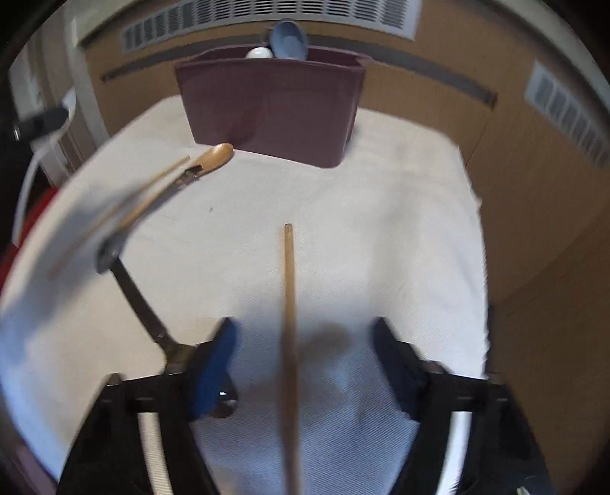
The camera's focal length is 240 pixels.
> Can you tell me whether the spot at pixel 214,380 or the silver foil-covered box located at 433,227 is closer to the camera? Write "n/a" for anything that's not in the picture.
n/a
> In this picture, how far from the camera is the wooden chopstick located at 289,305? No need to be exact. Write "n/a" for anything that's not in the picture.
Somewhere near 14 cm.
